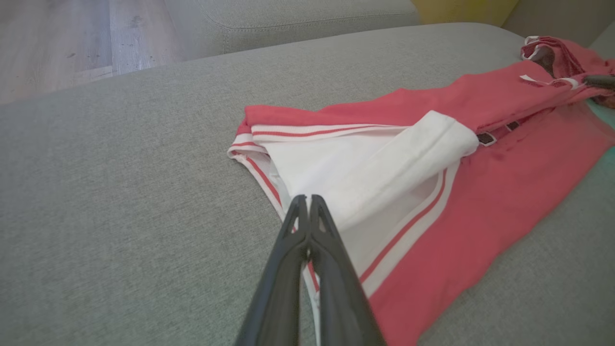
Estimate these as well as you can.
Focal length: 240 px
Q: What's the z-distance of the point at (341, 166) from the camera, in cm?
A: 14.6 cm
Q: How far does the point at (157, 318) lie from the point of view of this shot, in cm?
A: 12.1 cm
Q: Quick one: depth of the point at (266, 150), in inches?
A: 6.4 in
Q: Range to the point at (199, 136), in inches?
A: 7.6 in
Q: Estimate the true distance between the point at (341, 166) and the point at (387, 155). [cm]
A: 2.7 cm
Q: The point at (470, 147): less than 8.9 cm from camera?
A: no
